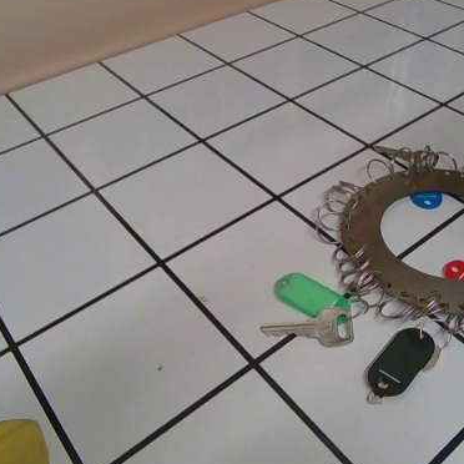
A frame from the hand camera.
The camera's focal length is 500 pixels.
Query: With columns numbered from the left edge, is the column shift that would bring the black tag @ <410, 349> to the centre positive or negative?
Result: negative
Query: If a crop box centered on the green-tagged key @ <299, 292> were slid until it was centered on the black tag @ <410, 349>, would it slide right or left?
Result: right
